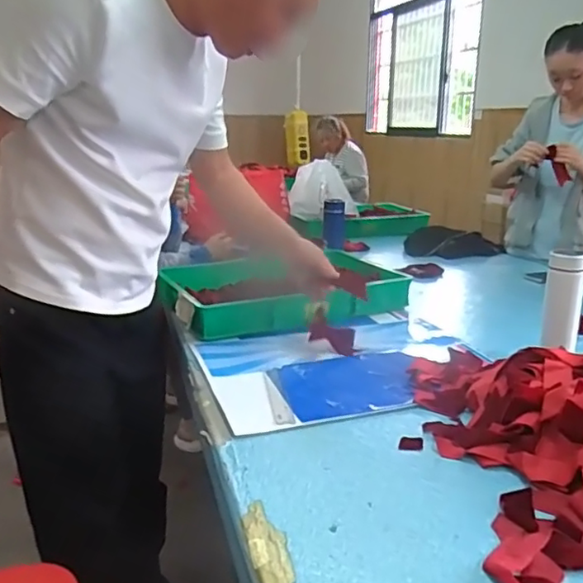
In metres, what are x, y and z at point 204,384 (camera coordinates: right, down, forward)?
(-0.151, 0.161, 1.015)

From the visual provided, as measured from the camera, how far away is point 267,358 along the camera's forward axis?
1.142 m

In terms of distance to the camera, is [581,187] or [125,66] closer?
[125,66]

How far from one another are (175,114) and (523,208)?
1.371m

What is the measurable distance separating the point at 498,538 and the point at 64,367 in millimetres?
811

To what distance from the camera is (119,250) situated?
40.06 inches

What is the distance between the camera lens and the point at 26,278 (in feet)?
3.282

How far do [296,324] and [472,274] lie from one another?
2.730 feet

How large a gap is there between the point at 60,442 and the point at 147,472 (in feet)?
0.677

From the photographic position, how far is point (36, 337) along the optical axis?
1065 millimetres

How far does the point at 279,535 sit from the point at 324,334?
20.78 inches

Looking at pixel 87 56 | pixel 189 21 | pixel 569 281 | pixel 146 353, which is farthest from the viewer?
pixel 146 353

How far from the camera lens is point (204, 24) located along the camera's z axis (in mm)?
938

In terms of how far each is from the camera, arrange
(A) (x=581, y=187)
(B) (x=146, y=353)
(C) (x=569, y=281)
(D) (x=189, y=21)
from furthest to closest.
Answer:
(A) (x=581, y=187) > (B) (x=146, y=353) > (C) (x=569, y=281) > (D) (x=189, y=21)

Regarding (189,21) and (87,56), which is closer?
(87,56)

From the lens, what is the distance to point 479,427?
2.866 ft

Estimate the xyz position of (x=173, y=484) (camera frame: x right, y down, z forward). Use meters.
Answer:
(-0.390, 0.635, 1.930)

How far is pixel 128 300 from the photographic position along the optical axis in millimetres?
1079

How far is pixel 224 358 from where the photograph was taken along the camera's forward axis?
1138mm

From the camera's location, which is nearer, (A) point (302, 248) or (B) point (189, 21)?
(B) point (189, 21)

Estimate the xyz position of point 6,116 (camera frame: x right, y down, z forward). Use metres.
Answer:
(-0.415, -0.254, 0.852)

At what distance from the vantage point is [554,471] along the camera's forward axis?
2.467 feet

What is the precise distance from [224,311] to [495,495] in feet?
2.250
